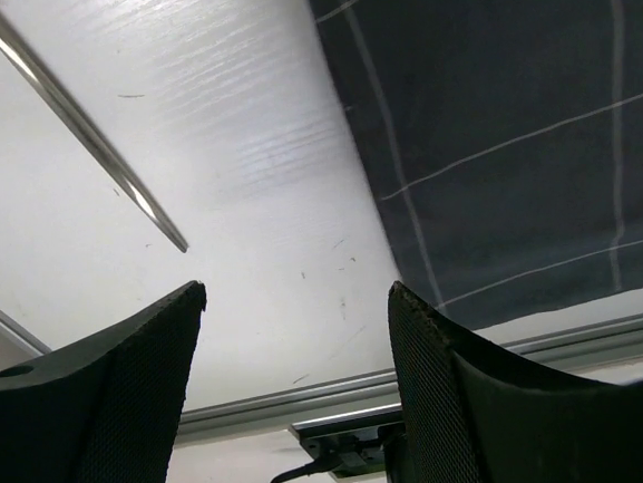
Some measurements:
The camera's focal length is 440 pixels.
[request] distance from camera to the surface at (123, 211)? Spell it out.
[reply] nine inches
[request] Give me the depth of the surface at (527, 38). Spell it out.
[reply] seven inches
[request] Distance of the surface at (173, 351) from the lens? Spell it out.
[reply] five inches
